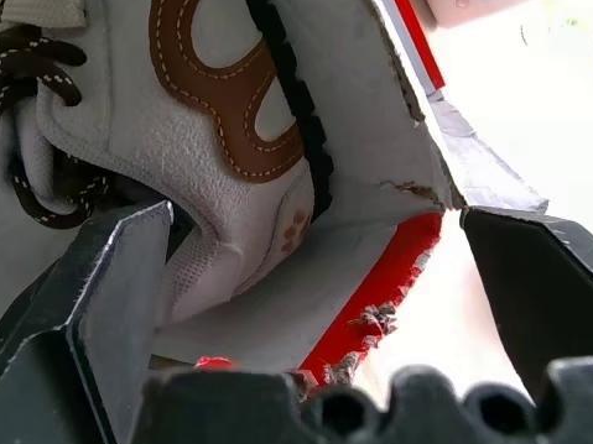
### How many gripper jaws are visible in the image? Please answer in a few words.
Two gripper jaws

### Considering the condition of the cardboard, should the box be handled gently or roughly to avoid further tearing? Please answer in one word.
Gently

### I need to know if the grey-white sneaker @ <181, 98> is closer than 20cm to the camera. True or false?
true

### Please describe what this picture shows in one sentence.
A light-coloured shoe with brown trim and dark laces lies in a worn, torn cardboard box with red edges, with the black jaws of a gripper visible in the foreground.

